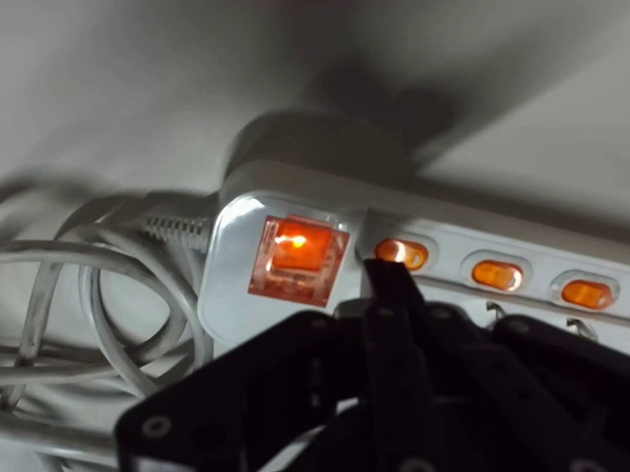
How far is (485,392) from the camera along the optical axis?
0.092 m

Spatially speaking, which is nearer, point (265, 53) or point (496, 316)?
point (265, 53)

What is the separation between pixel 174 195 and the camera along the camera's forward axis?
0.212 meters

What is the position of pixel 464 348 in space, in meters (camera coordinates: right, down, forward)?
(0.032, 0.024, 0.105)

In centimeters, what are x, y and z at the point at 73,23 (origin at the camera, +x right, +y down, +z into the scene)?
(-9.1, -8.0, 17.9)

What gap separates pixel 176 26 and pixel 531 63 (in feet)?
0.464

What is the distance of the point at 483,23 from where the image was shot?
0.624 feet

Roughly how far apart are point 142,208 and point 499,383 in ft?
0.557

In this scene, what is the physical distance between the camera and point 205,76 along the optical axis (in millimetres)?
191

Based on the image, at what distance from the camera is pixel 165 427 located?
0.084 meters

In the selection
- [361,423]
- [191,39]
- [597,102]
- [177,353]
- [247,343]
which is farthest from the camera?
[177,353]

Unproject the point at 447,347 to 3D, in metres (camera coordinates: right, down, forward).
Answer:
(0.030, 0.025, 0.110)

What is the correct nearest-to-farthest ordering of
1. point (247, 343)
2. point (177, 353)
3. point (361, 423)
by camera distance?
point (361, 423) → point (247, 343) → point (177, 353)

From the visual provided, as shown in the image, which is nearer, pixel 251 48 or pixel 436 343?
pixel 436 343

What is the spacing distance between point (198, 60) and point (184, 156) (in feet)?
0.131

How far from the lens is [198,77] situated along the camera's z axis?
0.191 m

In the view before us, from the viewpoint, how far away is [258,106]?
0.648ft

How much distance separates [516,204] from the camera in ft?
0.742

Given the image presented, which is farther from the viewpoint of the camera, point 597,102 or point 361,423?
point 597,102

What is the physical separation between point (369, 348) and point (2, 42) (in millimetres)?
179

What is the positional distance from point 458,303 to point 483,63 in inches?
3.92

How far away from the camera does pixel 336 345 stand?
4.73 inches

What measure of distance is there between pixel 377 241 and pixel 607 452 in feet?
0.400
